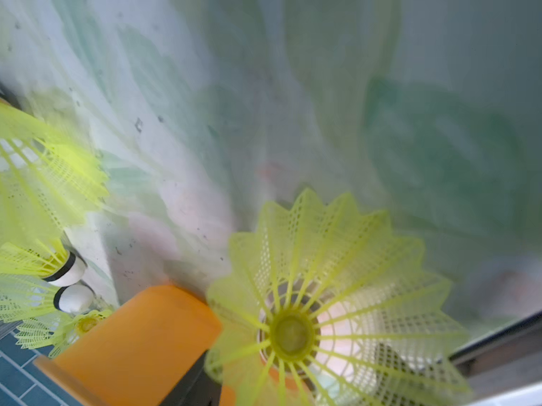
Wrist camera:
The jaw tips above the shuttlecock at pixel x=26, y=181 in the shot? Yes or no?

No.

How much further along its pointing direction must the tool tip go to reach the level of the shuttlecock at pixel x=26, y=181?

55 mm ahead.

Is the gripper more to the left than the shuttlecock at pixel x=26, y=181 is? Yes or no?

no

